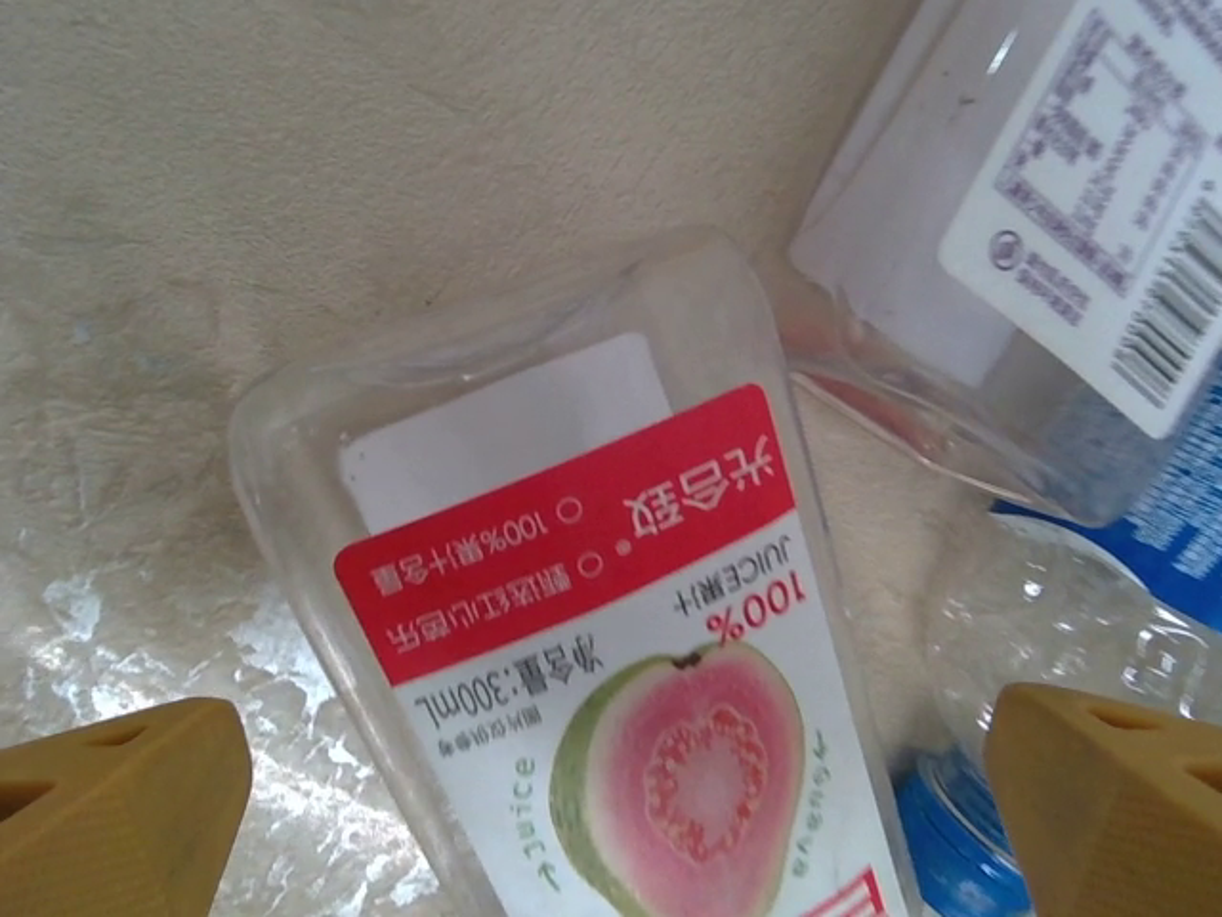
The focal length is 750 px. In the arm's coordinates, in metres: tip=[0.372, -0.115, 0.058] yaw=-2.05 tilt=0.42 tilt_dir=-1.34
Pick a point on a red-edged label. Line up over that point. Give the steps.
Red-edged label: pixel (524, 558)
Where the gripper would land: (609, 725)
Gap right in the picture ≈ -0.012 m
Gap up in the picture ≈ 0.025 m
Picture right, in the arm's axes = (cos(yaw), sin(yaw)) = (cos(-2.05), sin(-2.05)) = (-0.461, -0.887)
Picture up, in the arm's axes = (-sin(yaw), cos(yaw)) = (0.887, -0.461)
Move = gap right * picture right + gap up * picture up = -0.012 * (-0.461, -0.887) + 0.025 * (0.887, -0.461) = (0.028, -0.001) m
Target = tip + move = (0.372, -0.115) + (0.028, -0.001) = (0.400, -0.116) m
Distance to move = sqrt(0.028^2 + (-0.001)^2) = 0.028 m
Lined up before moving (within 0.02 m)? 0.028 >= 0.02, so no
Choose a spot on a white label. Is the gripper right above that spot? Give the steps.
White label: pixel (1089, 224)
Where the gripper would land: (609, 725)
Gap right in the picture ≈ 0.066 m
Gap up in the picture ≈ 0.064 m
Picture right, in the arm's axes = (cos(yaw), sin(yaw)) = (cos(-2.05), sin(-2.05)) = (-0.461, -0.887)
Picture up, in the arm's axes = (-sin(yaw), cos(yaw)) = (0.887, -0.461)
Move = gap right * picture right + gap up * picture up = 0.066 * (-0.461, -0.887) + 0.064 * (0.887, -0.461) = (0.026, -0.088) m
Target = tip + move = (0.372, -0.115) + (0.026, -0.088) = (0.398, -0.203) m
Distance to move = sqrt(0.026^2 + (-0.088)^2) = 0.092 m
Lined up (within 0.02 m)? 0.092 >= 0.02, so no
